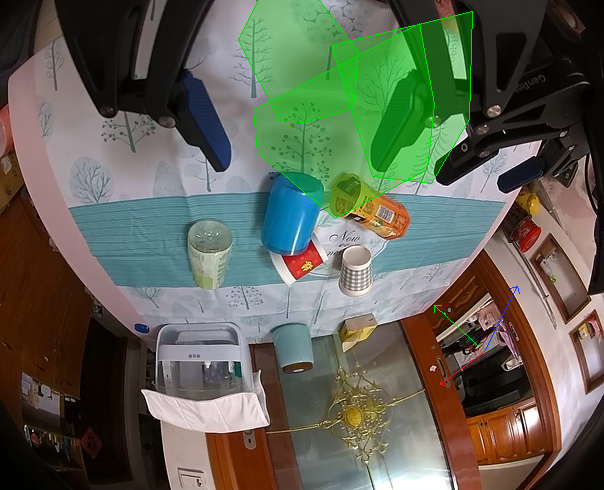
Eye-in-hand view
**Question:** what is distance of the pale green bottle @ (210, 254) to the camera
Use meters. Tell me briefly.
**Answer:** It's 0.290m away.

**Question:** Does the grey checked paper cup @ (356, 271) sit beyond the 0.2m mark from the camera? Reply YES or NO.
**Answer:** YES

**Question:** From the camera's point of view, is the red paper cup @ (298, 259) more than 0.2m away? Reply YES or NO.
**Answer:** YES

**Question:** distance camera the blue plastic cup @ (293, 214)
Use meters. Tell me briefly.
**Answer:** The camera is 0.283m from the blue plastic cup @ (293, 214).

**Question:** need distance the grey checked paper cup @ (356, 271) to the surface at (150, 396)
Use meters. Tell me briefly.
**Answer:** It's about 0.564m.

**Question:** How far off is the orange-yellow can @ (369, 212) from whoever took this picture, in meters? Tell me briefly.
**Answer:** Roughly 0.297m.

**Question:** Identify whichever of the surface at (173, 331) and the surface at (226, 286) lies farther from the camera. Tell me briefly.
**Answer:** Looks like the surface at (173, 331).

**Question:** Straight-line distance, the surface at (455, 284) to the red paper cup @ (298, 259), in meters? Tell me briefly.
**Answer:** Around 1.603m, point to point.

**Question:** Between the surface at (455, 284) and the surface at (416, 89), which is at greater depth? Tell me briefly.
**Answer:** The surface at (455, 284).

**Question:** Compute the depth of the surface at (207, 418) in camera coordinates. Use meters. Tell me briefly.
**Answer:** Close to 0.368m.

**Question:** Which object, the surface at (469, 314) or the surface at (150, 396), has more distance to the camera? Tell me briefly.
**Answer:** The surface at (469, 314) is more distant.

